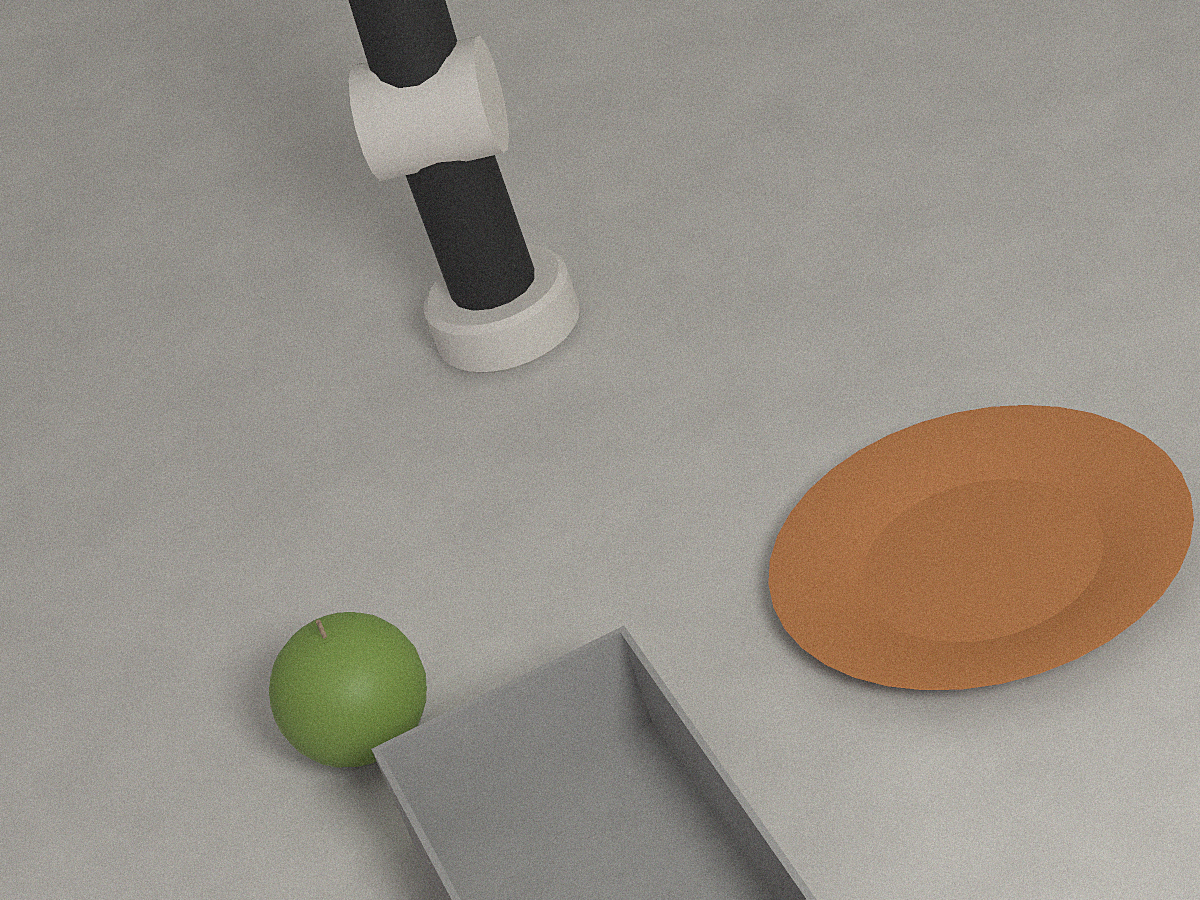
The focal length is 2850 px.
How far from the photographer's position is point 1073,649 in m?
1.325

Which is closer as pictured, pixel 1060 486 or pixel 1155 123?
pixel 1060 486

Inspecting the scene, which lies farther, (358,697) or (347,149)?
(347,149)

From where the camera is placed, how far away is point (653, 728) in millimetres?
1379

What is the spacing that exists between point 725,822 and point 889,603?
16.1cm

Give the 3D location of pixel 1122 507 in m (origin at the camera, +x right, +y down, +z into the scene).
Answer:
(0.257, 0.028, 1.403)

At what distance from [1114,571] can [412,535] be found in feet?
1.306

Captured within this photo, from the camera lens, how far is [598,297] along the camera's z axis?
5.555 ft

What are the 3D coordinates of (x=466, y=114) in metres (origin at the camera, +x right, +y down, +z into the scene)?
(-0.073, -0.184, 1.563)

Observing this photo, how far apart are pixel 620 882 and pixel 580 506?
11.37 inches

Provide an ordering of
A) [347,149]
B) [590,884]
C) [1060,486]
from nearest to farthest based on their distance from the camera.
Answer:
[590,884] → [1060,486] → [347,149]

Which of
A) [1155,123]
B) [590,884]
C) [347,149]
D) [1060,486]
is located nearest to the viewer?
[590,884]

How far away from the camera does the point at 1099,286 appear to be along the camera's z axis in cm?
156.6

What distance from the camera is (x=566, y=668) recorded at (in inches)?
53.03

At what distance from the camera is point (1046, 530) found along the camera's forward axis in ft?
4.634

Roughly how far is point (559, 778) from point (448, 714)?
0.070 m

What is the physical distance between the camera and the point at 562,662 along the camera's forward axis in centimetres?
134.4

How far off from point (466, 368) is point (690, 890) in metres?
0.463

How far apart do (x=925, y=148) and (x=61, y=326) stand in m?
0.566

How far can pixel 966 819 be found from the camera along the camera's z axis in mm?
1280

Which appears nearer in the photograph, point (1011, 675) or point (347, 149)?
point (1011, 675)

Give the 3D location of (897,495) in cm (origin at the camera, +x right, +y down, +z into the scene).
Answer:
(15.3, 2.3, 146.0)

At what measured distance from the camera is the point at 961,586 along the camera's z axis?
1.397 metres
